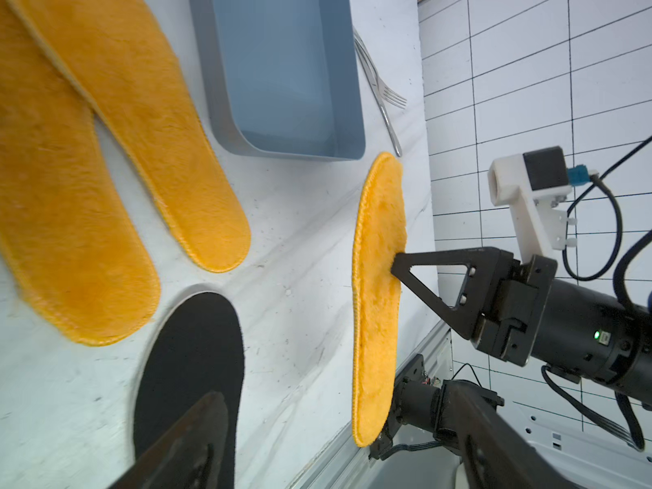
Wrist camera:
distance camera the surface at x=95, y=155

16.8 cm.

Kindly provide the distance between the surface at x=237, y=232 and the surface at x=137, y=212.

7.4 cm.

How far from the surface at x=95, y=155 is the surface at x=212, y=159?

7.6 cm.

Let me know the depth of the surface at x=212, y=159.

22.6 cm.

